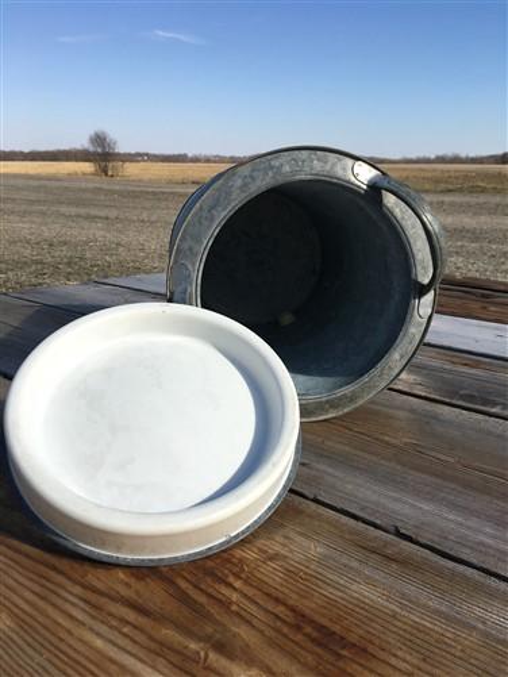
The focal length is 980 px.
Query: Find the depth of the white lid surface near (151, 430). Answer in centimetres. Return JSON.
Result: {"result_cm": 90.2}
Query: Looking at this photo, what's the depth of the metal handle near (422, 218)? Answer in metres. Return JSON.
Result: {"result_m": 0.995}
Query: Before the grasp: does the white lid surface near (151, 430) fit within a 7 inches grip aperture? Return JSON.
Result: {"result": false}
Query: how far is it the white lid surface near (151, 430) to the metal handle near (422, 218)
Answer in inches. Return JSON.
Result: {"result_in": 13.7}
